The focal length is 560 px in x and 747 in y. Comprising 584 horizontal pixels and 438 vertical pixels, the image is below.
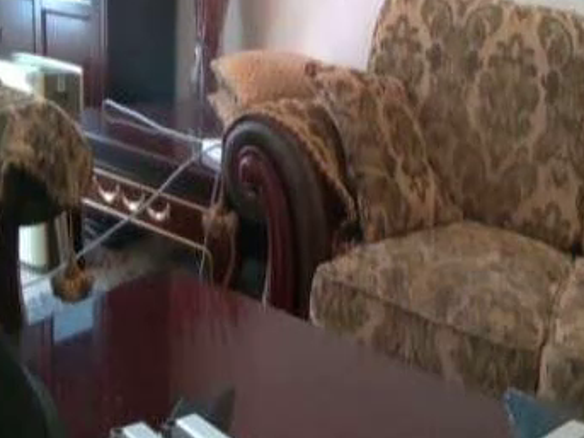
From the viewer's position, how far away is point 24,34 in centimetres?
270.5

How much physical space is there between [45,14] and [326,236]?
6.100 ft

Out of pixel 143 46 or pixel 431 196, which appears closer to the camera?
pixel 431 196

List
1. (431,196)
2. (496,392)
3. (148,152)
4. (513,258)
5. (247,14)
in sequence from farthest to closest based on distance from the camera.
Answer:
1. (247,14)
2. (148,152)
3. (431,196)
4. (513,258)
5. (496,392)

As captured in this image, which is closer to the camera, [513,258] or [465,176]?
[513,258]

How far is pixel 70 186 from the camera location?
1302mm

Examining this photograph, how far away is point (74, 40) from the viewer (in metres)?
2.519

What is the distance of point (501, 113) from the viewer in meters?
1.629

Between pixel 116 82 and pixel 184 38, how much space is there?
0.379 meters

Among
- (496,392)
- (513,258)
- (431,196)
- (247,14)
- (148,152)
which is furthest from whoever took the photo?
(247,14)

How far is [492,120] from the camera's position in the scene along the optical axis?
1.639 meters

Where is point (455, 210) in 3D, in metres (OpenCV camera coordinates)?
(0.498, -0.021, 1.644)

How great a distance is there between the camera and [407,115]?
1.601 metres

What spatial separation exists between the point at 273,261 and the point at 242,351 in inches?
24.94

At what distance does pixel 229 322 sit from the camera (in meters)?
0.884

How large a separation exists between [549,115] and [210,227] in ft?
3.306

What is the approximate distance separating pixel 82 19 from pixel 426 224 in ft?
5.679

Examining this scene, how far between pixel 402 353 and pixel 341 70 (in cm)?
63.0

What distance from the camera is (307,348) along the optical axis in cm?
83.4

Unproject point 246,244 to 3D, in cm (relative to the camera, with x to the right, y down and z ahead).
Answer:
(-12.3, 5.1, 154.6)

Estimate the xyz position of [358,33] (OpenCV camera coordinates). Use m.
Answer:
(0.270, -0.560, 2.201)

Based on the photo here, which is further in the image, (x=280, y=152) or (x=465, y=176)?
(x=465, y=176)

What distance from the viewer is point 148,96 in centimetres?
264.9
